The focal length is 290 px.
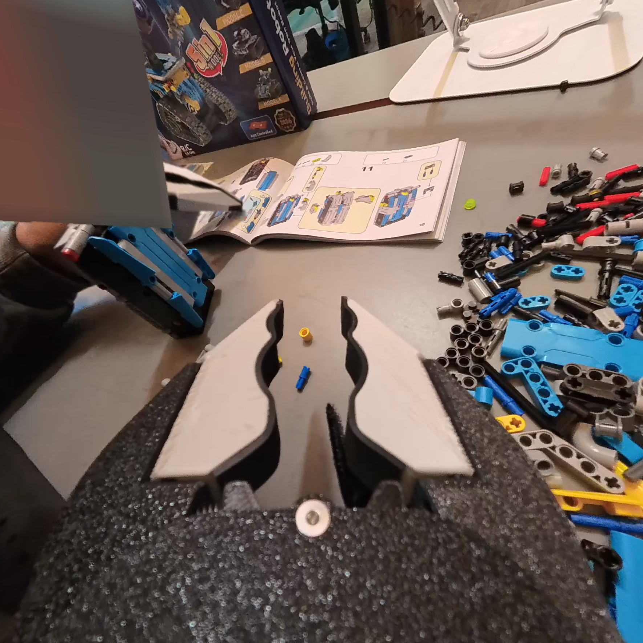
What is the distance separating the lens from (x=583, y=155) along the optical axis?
22.3 centimetres

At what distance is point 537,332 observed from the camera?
0.158m

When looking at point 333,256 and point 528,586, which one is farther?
point 333,256

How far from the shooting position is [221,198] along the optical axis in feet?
0.959

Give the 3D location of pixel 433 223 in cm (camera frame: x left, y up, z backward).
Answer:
(-8.3, 7.2, -22.2)

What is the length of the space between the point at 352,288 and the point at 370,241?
47 mm

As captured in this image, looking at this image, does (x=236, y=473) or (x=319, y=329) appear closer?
(x=236, y=473)

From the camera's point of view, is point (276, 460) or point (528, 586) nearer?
point (528, 586)

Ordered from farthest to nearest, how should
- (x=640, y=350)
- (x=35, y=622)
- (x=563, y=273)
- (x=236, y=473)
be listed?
(x=563, y=273) > (x=640, y=350) > (x=236, y=473) > (x=35, y=622)

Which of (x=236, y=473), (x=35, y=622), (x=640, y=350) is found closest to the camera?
(x=35, y=622)

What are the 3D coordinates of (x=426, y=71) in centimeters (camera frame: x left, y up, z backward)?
(-12.8, 30.7, -37.4)

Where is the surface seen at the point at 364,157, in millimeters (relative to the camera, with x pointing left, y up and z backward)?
(-44, 170, -311)

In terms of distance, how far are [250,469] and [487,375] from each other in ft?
0.455

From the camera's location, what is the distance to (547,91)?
0.906ft

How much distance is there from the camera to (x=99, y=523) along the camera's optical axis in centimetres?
5.2

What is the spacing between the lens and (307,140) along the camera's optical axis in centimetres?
39.5

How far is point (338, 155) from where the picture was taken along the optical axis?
32.4 centimetres

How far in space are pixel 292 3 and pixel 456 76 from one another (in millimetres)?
2468

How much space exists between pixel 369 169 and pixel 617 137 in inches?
7.29

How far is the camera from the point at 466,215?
0.230 m

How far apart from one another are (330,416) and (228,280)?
0.180m

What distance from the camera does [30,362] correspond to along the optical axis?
0.334 metres

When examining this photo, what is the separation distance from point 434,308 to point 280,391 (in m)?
0.118
